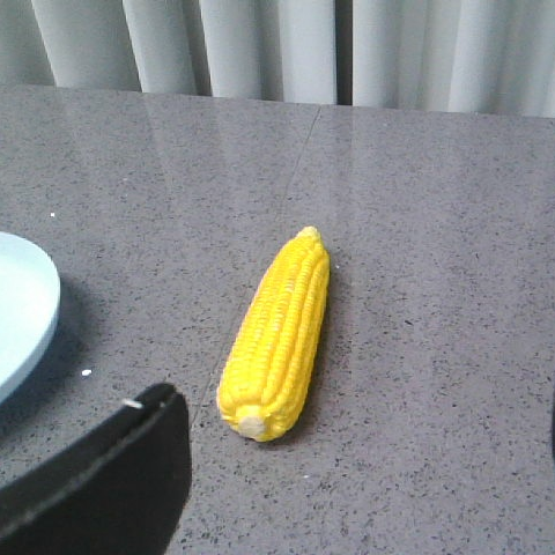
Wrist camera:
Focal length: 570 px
The corn — how far ahead of the fingertips along the approach axis in centimetres? Roughly is fine. Number only.

19

What is the lateral distance, with direction, from the gripper tips to the corn in centimetres? Roughly is fine. Number only. Use signs: + is right.

-5

